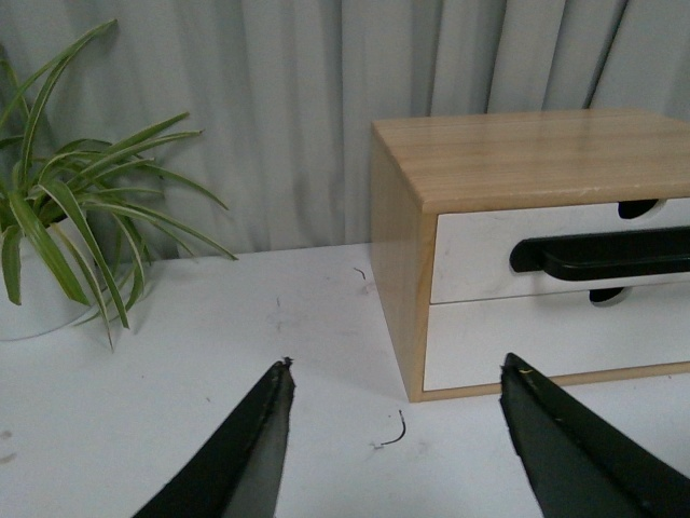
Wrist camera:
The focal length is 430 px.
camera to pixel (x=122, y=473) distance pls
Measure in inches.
About 14.3 inches.
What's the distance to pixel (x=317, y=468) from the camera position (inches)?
It's about 14.2 inches away.
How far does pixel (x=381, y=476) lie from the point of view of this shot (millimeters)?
Depth: 354 millimeters.
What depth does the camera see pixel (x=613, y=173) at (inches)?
Pixel (x=613, y=173) sits about 13.6 inches away.
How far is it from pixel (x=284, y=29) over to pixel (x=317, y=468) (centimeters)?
It comes to 48.2 centimeters.
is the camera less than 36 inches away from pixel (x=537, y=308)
Yes
